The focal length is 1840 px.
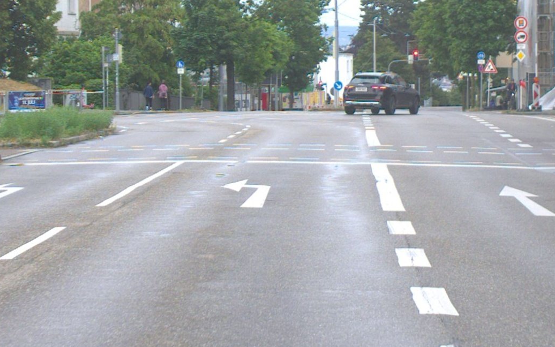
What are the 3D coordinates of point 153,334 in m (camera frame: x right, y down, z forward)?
(-0.72, 0.92, 10.65)

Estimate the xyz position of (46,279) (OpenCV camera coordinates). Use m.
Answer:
(-1.67, 0.77, 13.27)

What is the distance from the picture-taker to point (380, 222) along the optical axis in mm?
18689

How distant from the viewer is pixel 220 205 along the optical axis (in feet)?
67.9

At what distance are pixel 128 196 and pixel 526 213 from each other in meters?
4.73

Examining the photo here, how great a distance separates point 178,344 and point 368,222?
859cm

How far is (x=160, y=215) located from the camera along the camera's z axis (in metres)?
19.1

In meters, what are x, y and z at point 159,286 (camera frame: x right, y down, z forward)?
(-0.85, 0.80, 13.16)

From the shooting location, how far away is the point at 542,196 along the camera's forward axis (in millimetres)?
23073

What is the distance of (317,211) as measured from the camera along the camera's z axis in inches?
793

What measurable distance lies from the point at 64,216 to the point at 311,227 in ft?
8.96

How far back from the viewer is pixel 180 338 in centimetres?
1057

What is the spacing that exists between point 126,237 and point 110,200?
4635 millimetres

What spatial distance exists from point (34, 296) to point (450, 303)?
2777mm

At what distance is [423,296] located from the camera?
41.7ft

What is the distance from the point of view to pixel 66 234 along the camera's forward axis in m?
16.7

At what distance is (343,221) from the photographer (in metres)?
18.8
